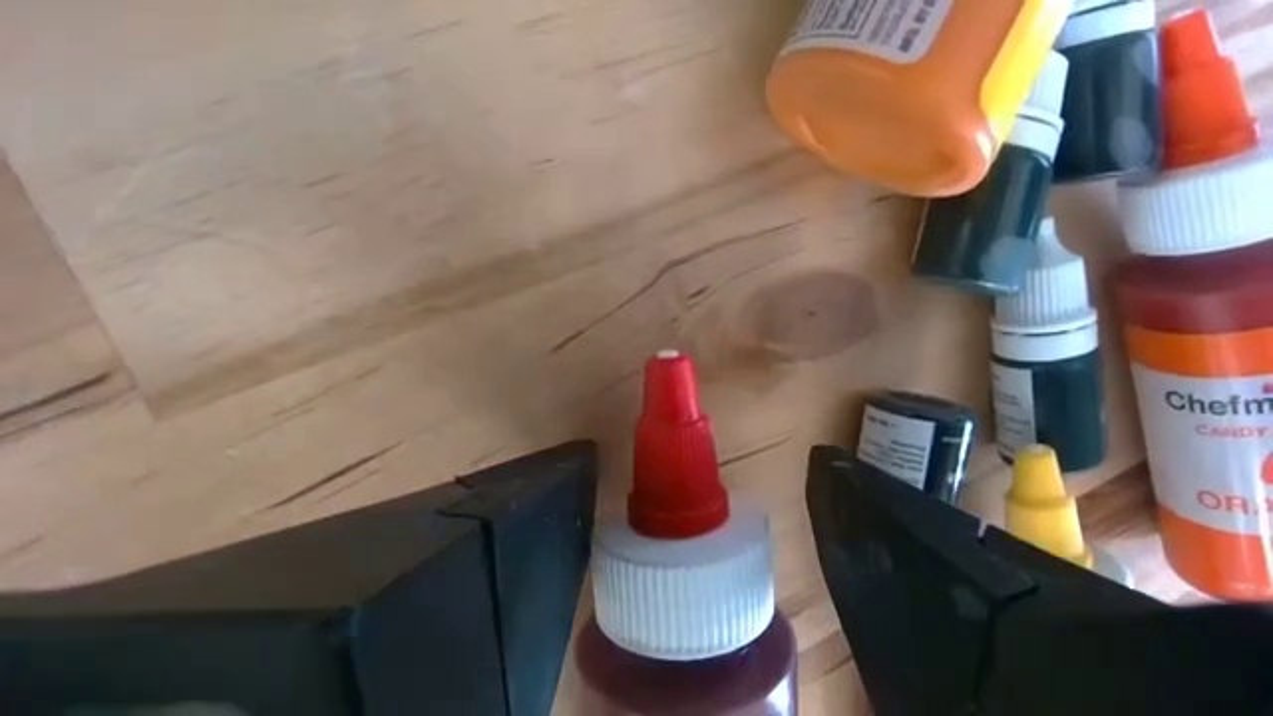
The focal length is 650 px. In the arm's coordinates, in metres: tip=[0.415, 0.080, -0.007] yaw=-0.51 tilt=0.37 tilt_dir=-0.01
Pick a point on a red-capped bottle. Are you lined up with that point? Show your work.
Red-capped bottle: at (677, 537)
Where the gripper would land: (711, 468)
Offset right in the image ≈ -0.014 m
Offset up in the image ≈ -0.002 m
Image right, in the arm's axes = (cos(yaw), sin(yaw)) = (cos(-0.51), sin(-0.51)) = (0.873, -0.488)
Image up, in the arm's axes = (-sin(yaw), cos(yaw)) = (0.488, 0.873)
Move = offset right × image right + offset up × image up = -0.014 × (0.873, -0.488) + (-0.002) × (0.488, 0.873) = (-0.013, 0.005) m
Goal = tip + move = (0.415, 0.080) + (-0.013, 0.005) = (0.402, 0.085) m
Length of the move = √((-0.013)² + 0.005²) = 0.014 m
Lined up (within 0.02 m)? 0.014 < 0.02, so yes
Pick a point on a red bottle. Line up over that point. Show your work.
Red bottle: at (677, 579)
Where the gripper would land: (711, 468)
Offset right in the image ≈ -0.015 m
Offset up in the image ≈ -0.005 m
Image right, in the arm's axes = (cos(yaw), sin(yaw)) = (cos(-0.51), sin(-0.51)) = (0.873, -0.488)
Image up, in the arm's axes = (-sin(yaw), cos(yaw)) = (0.488, 0.873)
Move = offset right × image right + offset up × image up = -0.015 × (0.873, -0.488) + (-0.005) × (0.488, 0.873) = (-0.016, 0.003) m
Goal = tip + move = (0.415, 0.080) + (-0.016, 0.003) = (0.399, 0.083) m
Length of the move = √((-0.016)² + 0.003²) = 0.016 m
Lined up before moving (within 0.02 m)? 0.016 < 0.02, so yes
